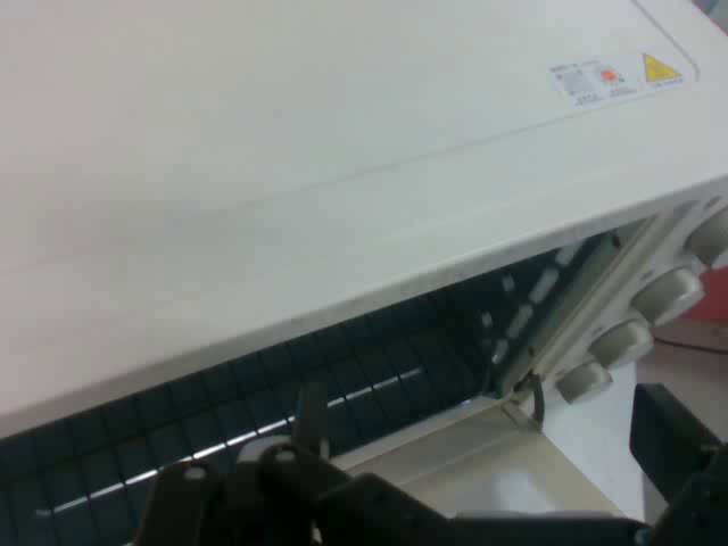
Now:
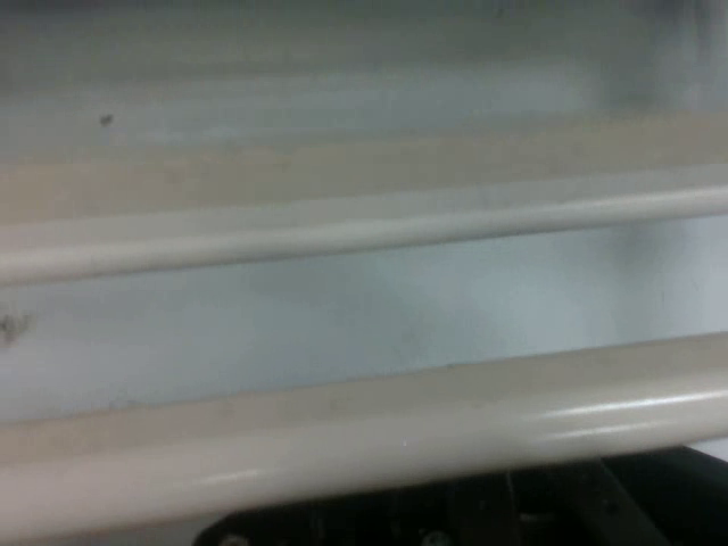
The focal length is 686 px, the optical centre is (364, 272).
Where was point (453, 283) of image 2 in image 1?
out of view
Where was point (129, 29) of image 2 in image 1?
out of view
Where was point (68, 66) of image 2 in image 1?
out of view
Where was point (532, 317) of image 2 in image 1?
out of view
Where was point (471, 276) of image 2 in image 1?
out of view
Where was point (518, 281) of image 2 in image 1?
out of view
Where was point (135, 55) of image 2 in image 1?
out of view
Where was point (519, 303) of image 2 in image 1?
out of view
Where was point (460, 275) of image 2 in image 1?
out of view
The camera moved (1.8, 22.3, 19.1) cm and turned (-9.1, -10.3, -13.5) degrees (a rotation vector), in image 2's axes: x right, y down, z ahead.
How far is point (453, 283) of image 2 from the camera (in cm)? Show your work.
Same point in image 1: out of view, so can't triangulate
Estimated depth ≈ 29.9 cm
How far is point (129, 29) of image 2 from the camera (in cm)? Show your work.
Same point in image 1: out of view, so can't triangulate
Estimated depth ≈ 31.6 cm
